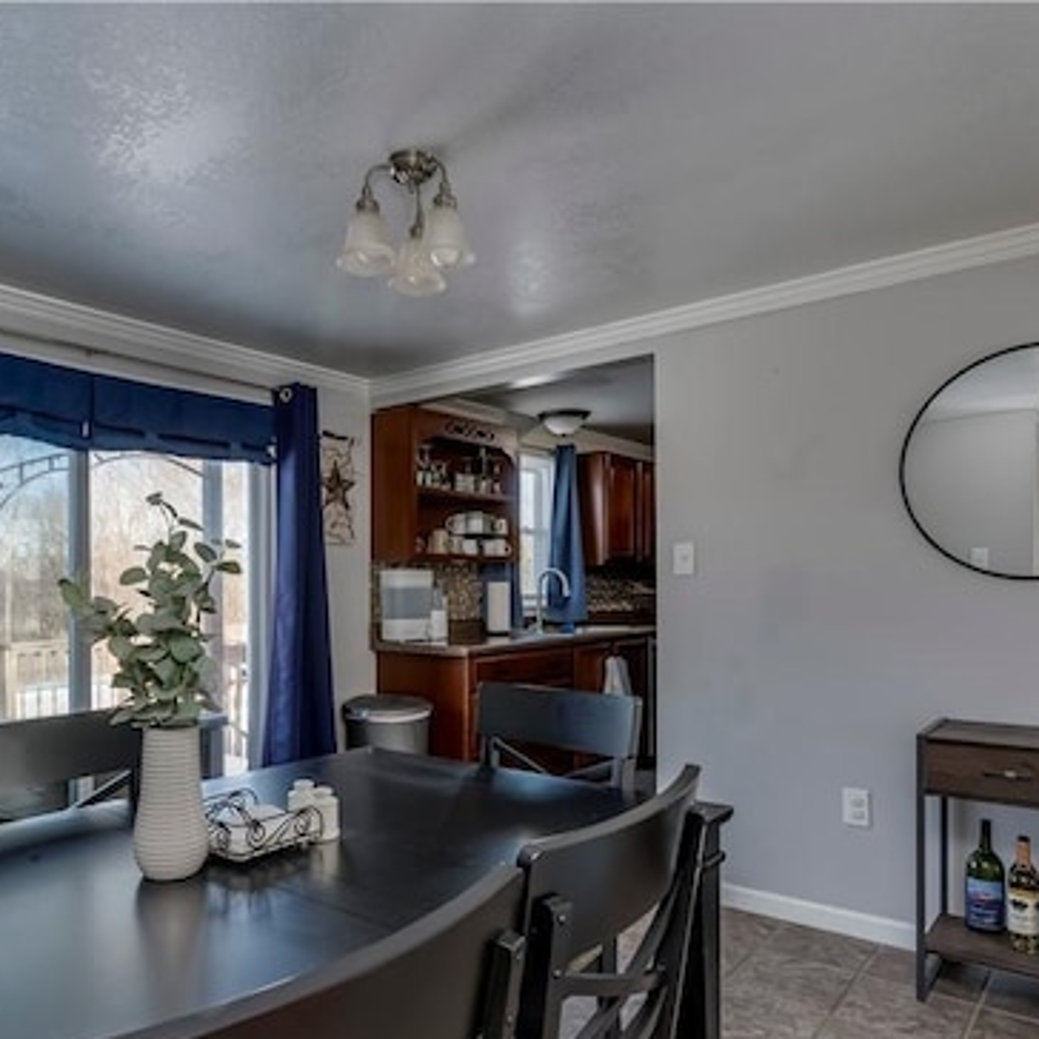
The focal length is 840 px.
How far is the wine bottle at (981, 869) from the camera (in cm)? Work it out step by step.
Edges: (984, 818), (984, 933)
Physical size ≈ 33.4 cm
Size in pixels = 933 - 818 = 115 px
Distance from the camera = focal length · physical size / size in pixels = 840 · 33.4 / 115 = 244.0 cm
